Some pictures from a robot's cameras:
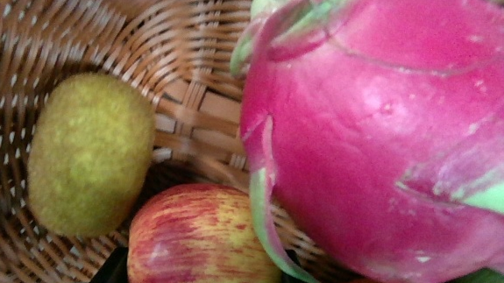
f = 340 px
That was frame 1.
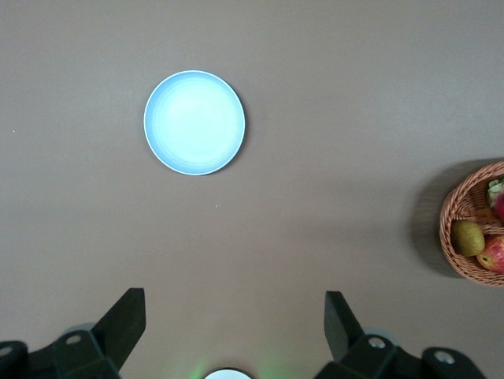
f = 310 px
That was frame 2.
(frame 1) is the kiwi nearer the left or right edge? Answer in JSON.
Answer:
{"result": "left"}
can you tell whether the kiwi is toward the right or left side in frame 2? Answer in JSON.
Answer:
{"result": "right"}
